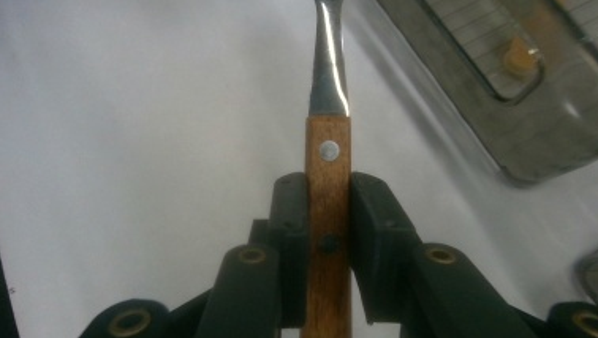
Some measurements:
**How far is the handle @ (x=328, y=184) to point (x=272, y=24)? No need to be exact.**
about 6 inches

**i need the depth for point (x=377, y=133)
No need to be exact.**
about 7 inches

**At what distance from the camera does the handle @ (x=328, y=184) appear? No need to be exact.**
about 3 inches

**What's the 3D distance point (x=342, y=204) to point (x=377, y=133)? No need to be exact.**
about 4 inches

